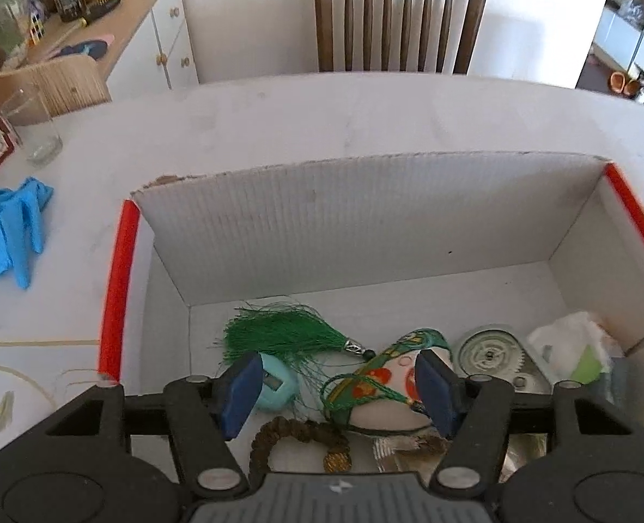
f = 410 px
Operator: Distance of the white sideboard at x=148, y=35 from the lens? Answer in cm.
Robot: 60.4
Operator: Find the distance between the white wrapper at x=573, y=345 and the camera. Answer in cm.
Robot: 20.0
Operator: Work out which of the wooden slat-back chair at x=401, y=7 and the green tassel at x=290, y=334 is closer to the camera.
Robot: green tassel
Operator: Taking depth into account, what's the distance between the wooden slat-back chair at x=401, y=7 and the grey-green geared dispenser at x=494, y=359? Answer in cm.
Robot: 101.4
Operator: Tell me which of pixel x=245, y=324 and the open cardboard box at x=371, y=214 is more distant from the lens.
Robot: pixel x=245, y=324
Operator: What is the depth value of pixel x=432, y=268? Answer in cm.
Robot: 27.6
